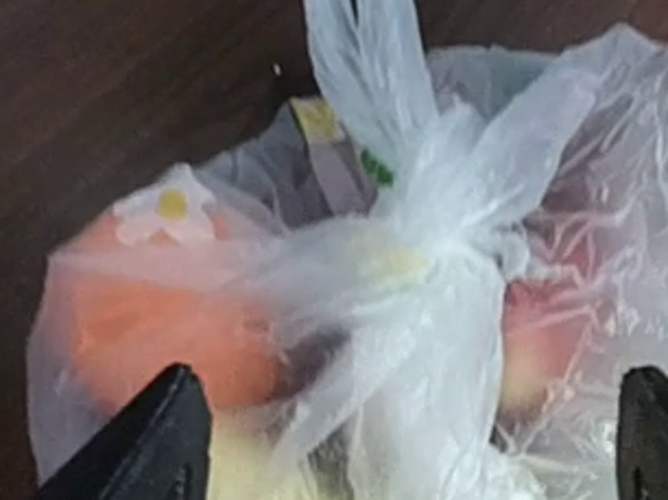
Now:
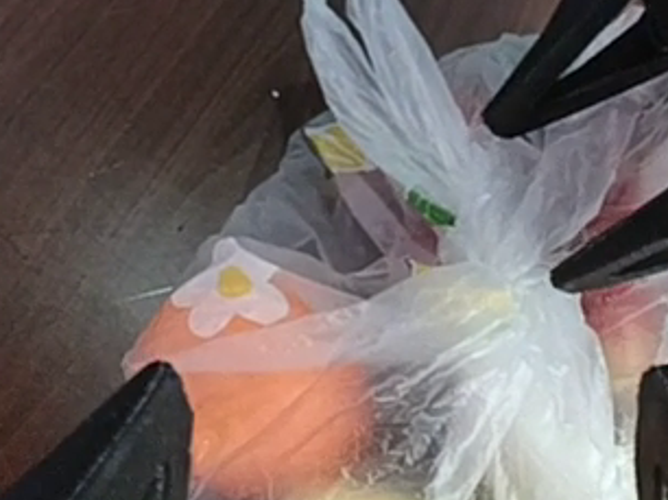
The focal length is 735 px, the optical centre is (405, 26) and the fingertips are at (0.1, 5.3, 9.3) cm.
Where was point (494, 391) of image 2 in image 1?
[364, 349]
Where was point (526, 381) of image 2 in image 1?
[404, 349]
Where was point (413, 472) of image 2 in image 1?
[273, 409]
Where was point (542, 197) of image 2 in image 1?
[480, 172]
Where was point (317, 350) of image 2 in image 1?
[217, 273]
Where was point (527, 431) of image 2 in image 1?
[392, 401]
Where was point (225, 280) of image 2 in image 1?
[166, 201]
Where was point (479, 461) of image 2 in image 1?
[335, 414]
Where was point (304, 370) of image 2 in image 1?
[198, 289]
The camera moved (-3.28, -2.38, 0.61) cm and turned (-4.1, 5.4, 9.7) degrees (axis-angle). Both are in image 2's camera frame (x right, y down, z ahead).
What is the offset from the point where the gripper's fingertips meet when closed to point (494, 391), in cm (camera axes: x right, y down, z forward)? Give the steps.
Match in image 1: (364, 349)
Lens distortion: noticeable, but triangulation still works here
With the camera's turn undone = (364, 349) rotated by (4.1, -5.4, -9.7) degrees = (346, 298)
Parallax in x = 346 - 494 = -148 px
Pixels from centre = 346 - 405 = -59 px
Depth = (focal length * move right - pixels from centre * move ahead) / parallax = (735 * (-3.28) - (-59) * 0.61) / (-148) = (-2410.8 - (-35.99)) / (-148) = -2374.81 / (-148) = 16.0 cm
Right of the camera ~ 2.1 cm
Down from the camera ~ 8.7 cm
Offset = (right, down, depth) - fingertips = (2.1, 8.7, 16.0) - (0.1, 5.3, 9.3) = (2.0, 3.4, 6.7) cm
Is that point where the fingertips would close? no
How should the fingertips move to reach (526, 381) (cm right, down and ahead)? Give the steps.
Match in image 1: (404, 349)
Lens distortion: noticeable, but triangulation still works here
With the camera's turn undone = (404, 349) rotated by (4.1, -5.4, -9.7) degrees = (385, 290)
Parallax in x = 385 - 526 = -141 px
Pixels from centre = 385 - 405 = -20 px
Depth = (focal length * move right - pixels from centre * move ahead) / parallax = (735 * (-3.28) - (-20) * 0.61) / (-141) = (-2410.8 - (-12.2)) / (-141) = -2398.6 / (-141) = 17.0 cm
Right of the camera ~ 3.1 cm
Down from the camera ~ 9.0 cm
Offset = (right, down, depth) - fingertips = (3.1, 9.0, 17.0) - (0.1, 5.3, 9.3) = (3.0, 3.7, 7.7) cm
Is that point where the fingertips would close? no
